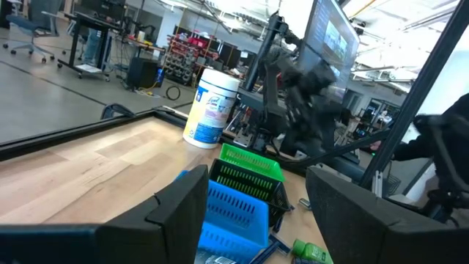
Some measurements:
- Tell me how far the end effector's fingertips are from the black basket seen at column 237, row 177. I need it in meters. Reply in plain English.
- 0.360m, roughly.
- Tell me how far the end effector's fingertips are from the bright green bottle seen at column 306, row 250. I need it in meters. Reply in plain English.
- 0.330m, roughly.
